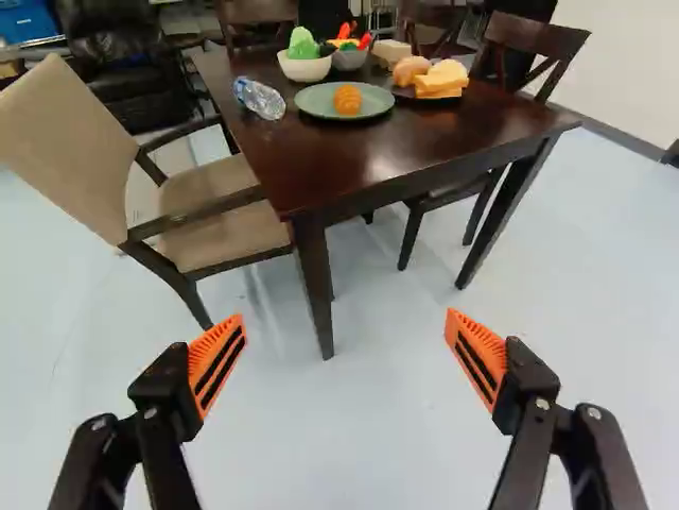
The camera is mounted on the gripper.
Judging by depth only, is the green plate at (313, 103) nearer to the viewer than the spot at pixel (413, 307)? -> yes
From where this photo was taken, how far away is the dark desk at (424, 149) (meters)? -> around 0.506 meters
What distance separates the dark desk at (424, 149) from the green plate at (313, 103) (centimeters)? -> around 32.6 centimeters
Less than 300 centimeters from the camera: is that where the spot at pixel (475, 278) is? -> yes
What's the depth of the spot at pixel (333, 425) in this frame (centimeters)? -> around 79.5 centimeters
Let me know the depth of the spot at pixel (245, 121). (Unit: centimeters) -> around 59.0 centimeters
